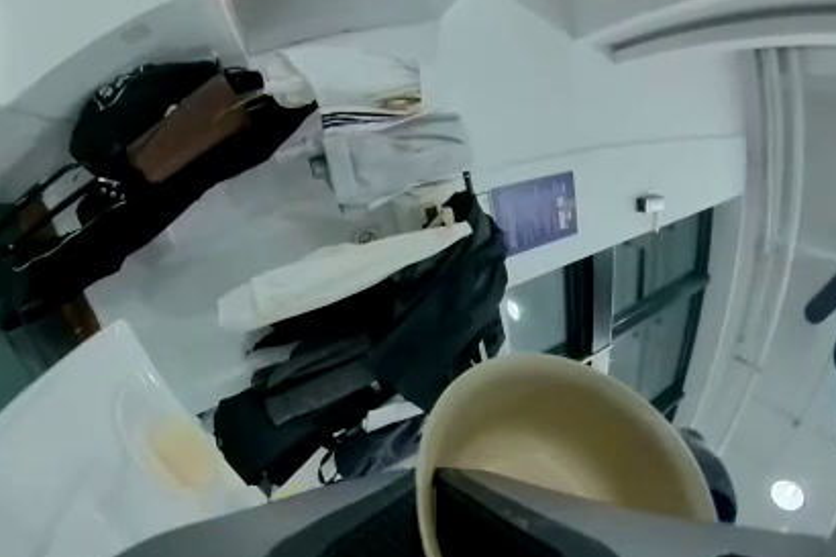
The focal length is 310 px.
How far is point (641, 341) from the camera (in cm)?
266.7
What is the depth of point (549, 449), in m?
0.134
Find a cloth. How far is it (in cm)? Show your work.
Pixel: (331, 274)
Edges: (333, 246), (352, 293)
Size in the image = √((352 - 333)² + (293 - 246)²) = 51 px
Physical size ≈ 11.8 cm
Depth = focal length · physical size / size in the image = 310 · 11.8 / 51 = 71.7 cm
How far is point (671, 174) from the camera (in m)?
1.504
